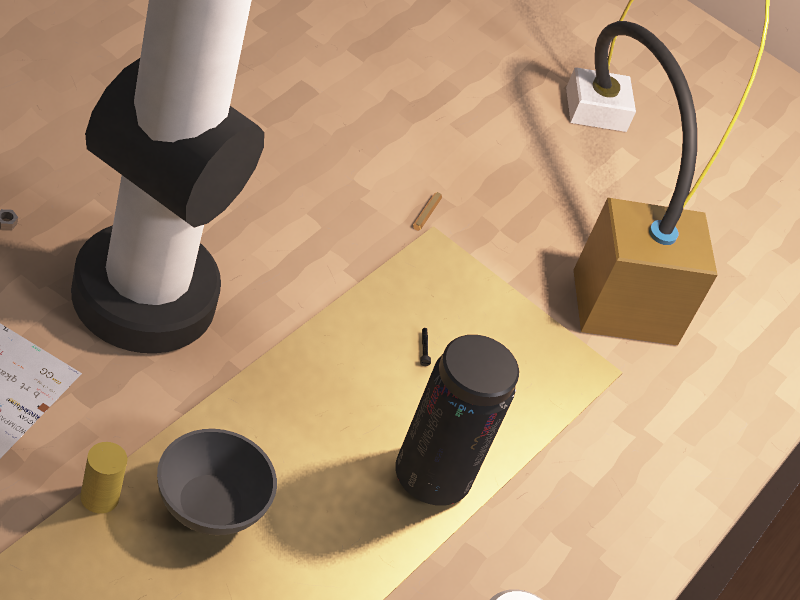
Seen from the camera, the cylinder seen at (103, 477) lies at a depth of 1.3m.
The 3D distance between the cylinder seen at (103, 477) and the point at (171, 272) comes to 0.2m.
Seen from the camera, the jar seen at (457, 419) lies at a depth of 1.3m.
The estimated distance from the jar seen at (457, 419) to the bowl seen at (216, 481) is 0.2m.
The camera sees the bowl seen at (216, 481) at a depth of 1.3m.
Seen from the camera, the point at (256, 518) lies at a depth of 1.3m.
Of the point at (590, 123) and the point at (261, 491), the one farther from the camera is the point at (590, 123).
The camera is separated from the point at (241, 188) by 1.3m.
